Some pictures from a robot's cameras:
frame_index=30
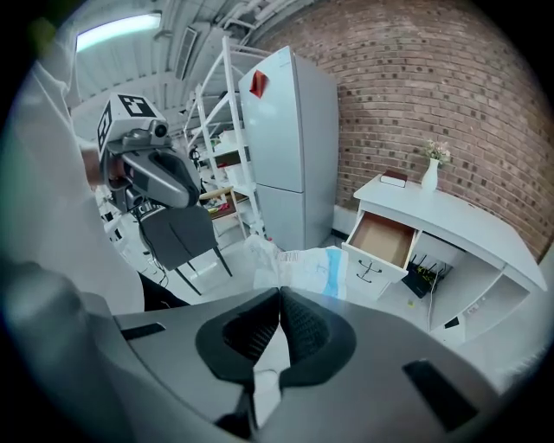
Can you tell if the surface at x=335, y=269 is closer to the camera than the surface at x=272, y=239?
yes
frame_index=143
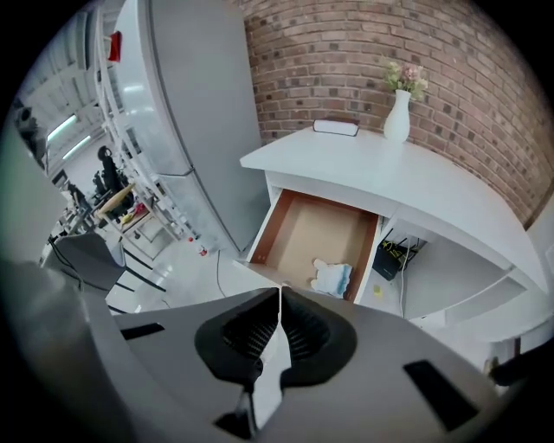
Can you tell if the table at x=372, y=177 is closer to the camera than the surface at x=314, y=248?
yes
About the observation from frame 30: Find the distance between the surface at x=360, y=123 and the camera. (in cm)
79.3 cm
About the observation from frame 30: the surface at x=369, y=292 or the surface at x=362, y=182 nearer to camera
the surface at x=369, y=292
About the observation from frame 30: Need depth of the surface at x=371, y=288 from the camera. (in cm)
76.1 cm
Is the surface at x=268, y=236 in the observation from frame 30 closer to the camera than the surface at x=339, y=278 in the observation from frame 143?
no
